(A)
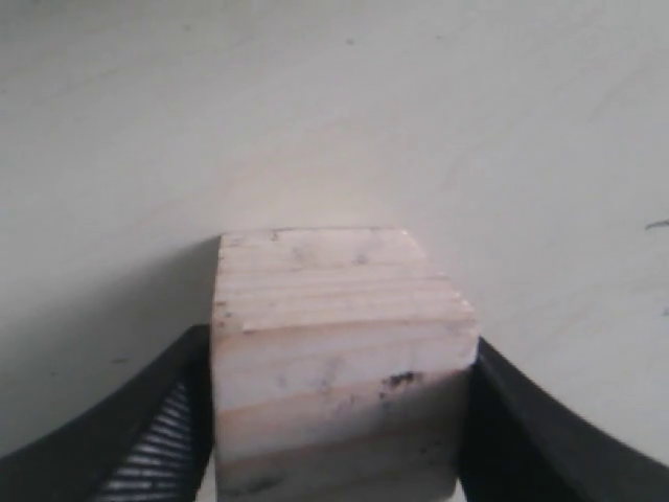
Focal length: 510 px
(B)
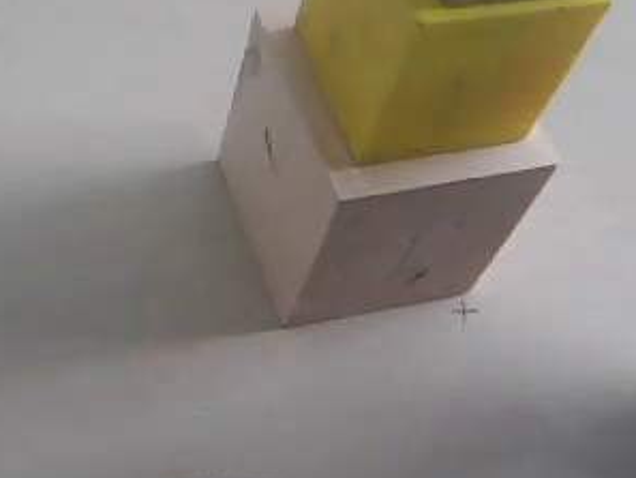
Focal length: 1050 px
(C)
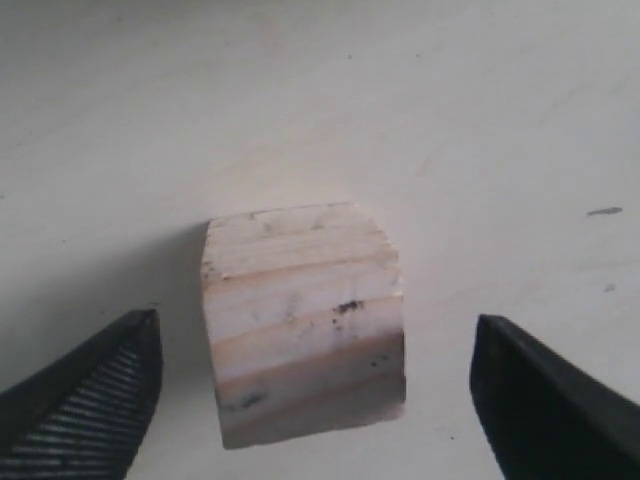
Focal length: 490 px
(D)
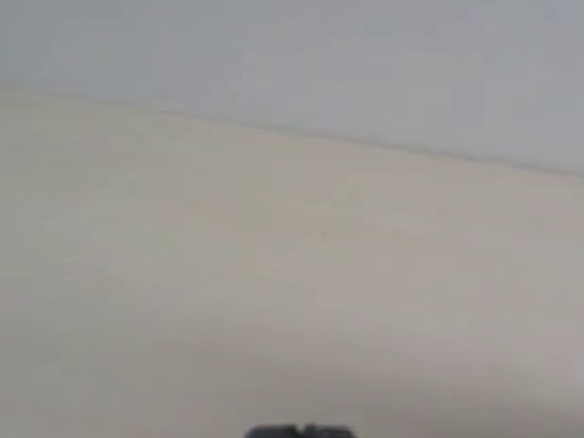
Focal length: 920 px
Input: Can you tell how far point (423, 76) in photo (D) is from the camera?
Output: ~65.6 cm
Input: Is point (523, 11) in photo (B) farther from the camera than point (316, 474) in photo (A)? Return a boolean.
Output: true
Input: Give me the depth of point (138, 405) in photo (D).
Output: ~40.6 cm
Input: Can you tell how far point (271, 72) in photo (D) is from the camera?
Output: ~67.1 cm
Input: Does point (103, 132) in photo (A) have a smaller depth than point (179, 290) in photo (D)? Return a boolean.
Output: true
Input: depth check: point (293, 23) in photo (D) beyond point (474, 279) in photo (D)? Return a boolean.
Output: true
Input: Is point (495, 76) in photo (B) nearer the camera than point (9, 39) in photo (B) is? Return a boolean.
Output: true
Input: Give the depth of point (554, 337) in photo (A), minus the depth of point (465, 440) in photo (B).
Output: -20.7 cm
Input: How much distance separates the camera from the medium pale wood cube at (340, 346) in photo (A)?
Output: ~9.3 cm
